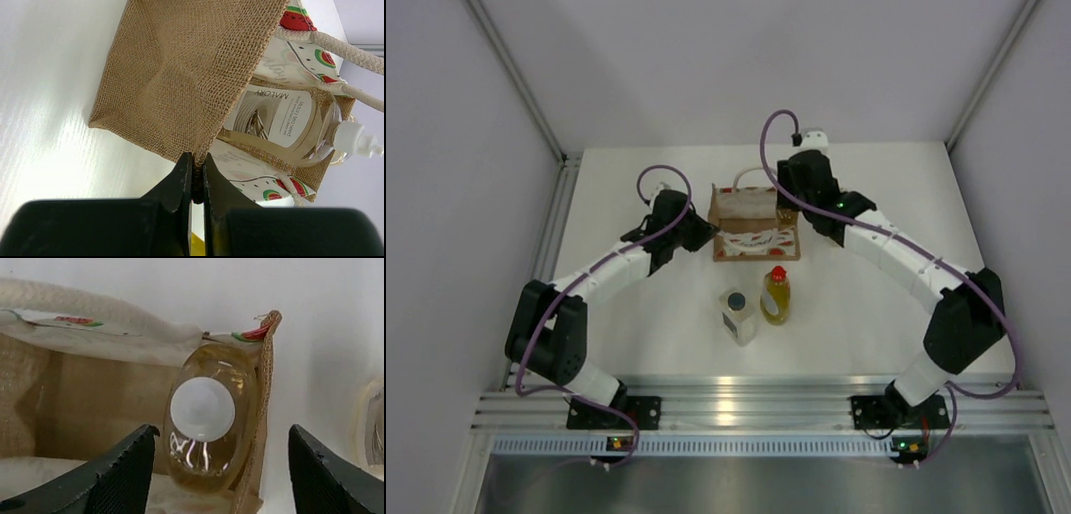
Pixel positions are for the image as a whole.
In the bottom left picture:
the white cap at 206,425 real width = 3.1cm
measured depth of the white cap at 206,425 = 17.9cm
